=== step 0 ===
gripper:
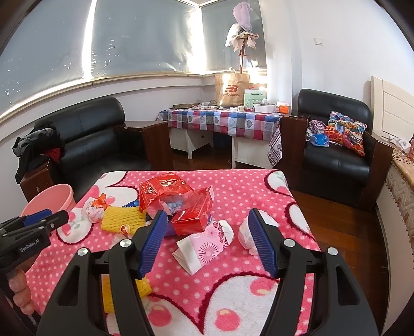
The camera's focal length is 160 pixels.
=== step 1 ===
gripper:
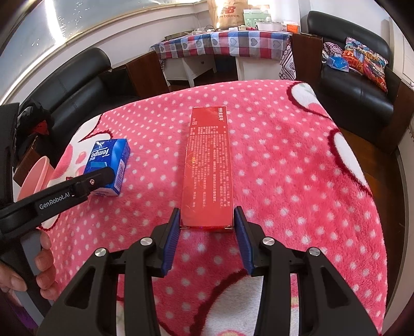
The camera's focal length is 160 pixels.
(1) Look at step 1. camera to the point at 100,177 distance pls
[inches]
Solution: 5.4
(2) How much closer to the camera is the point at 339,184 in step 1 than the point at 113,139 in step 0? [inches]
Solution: 36.4
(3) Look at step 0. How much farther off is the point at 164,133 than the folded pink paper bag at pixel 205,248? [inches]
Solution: 27.7
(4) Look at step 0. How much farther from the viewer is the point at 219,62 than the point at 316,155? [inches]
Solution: 35.8
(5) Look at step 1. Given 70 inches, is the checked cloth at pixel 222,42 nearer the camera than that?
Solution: Yes.
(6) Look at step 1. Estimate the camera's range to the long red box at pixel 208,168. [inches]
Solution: 5.2
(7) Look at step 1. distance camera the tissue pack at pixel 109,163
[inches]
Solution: 6.4
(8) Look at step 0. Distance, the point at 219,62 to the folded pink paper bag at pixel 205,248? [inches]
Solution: 87.1
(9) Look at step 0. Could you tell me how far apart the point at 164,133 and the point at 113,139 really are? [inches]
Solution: 18.7
